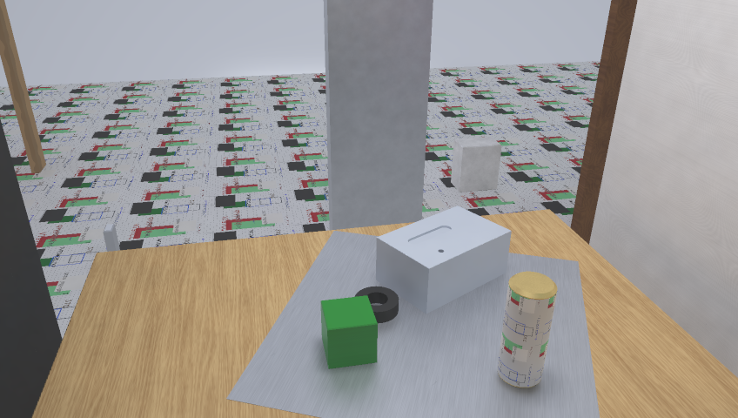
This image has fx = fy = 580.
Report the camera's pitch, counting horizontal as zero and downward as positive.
26°
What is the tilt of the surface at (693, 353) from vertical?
90°
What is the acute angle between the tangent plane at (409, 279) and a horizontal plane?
90°
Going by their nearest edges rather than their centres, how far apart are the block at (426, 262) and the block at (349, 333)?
91 mm
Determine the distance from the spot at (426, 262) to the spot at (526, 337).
191 mm
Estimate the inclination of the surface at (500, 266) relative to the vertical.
0°
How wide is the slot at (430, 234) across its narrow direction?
19 mm
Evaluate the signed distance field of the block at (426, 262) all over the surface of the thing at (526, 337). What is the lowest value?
132 mm
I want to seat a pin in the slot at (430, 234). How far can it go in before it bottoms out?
4 mm
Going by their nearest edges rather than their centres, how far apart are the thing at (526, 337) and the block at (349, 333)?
147 mm
